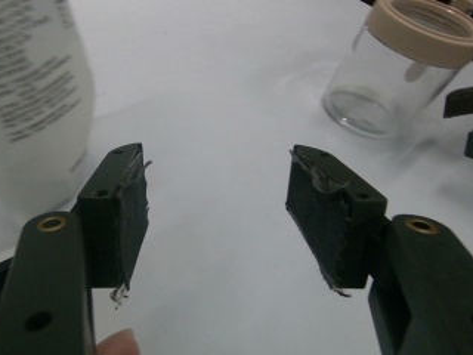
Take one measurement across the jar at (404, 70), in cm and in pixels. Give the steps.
True span: about 7.4 cm
Endpoints: (354, 42), (440, 91)
Span in the image = sqrt((440 - 354)^2 + (91 - 42)^2) = 99 px
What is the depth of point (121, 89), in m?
0.27
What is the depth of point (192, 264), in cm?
18.3
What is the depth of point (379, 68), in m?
0.24
